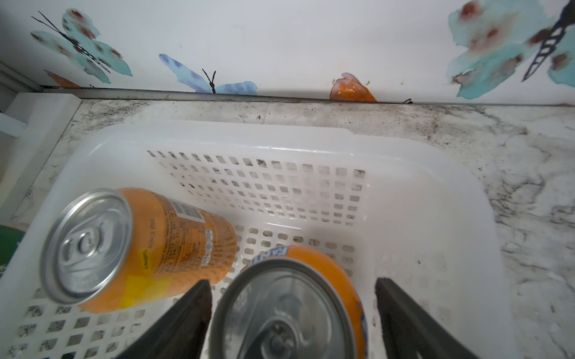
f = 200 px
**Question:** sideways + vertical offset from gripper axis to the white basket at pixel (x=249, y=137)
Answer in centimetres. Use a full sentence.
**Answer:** The in-plane displacement from the gripper axis to the white basket at pixel (x=249, y=137) amounts to 2.6cm left and 5.3cm up.

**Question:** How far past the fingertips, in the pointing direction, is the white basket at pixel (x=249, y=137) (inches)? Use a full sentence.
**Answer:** Measured along the approach axis, the fingertips are short of the white basket at pixel (x=249, y=137) by 2.4in.

